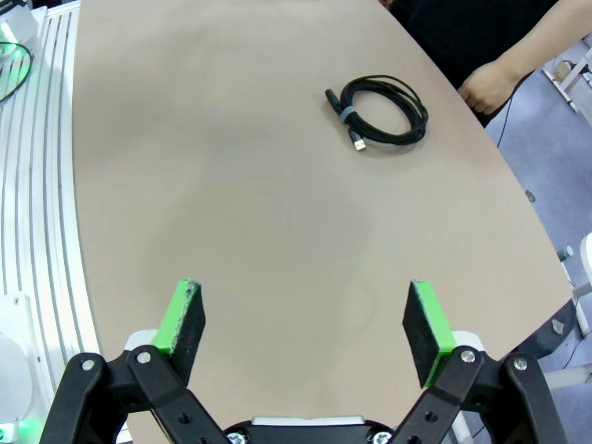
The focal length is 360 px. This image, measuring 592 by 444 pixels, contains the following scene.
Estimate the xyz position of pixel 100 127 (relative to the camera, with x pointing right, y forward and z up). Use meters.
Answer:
(-0.250, 0.407, 0.122)

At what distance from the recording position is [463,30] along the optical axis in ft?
2.064

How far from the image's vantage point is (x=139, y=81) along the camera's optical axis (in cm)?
45.1

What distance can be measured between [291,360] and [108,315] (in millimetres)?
187

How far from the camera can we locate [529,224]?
0.466 meters

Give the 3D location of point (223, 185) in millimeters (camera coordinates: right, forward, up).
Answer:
(-81, 402, 41)

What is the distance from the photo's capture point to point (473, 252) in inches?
16.72

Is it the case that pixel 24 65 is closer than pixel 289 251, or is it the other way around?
pixel 289 251

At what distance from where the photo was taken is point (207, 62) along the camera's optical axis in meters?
0.486

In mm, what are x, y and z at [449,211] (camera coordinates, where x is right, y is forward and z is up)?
(200, 444, 13)

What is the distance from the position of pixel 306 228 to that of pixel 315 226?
0.035 feet

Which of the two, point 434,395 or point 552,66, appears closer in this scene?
point 434,395

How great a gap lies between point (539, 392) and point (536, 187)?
2.191 m

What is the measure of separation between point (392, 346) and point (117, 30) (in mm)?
619

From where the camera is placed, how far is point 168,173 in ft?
1.301

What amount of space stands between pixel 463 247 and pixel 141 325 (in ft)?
1.254

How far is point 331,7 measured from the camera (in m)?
0.613

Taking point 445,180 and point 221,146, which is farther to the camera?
point 445,180

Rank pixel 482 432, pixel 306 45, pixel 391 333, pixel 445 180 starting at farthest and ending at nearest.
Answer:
pixel 482 432 → pixel 306 45 → pixel 445 180 → pixel 391 333

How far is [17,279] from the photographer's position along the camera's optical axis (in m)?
0.436

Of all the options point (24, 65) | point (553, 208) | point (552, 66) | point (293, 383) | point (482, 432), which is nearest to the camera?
point (293, 383)

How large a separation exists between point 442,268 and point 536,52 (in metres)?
0.492

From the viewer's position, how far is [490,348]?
1.215 feet
